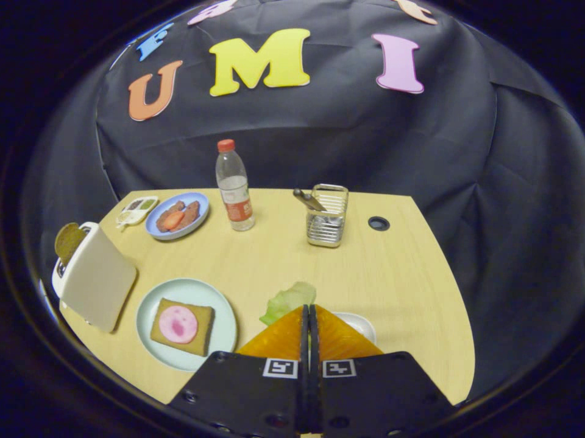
I'd like the distance from the camera to the knife handle seen at (308, 199). Report lengths in m. Leave out the unit.
0.29
How far back from the lens is the wooden table seen at (283, 255) in m? Leave out the unit.
0.40
Distance of the metal holder seen at (327, 218) from the lens in m? Leave out the unit.
0.38
How far away from the viewer does the brown bread slice seen at (204, 331) sit in m? Leave out the unit.
0.23
does the white tray seen at (361, 324) sit further than 0.56 m away from the lens
Answer yes or no.
no
Need depth of point (203, 117) from the camera. Report lengths in m. Leave out the unit.
0.58
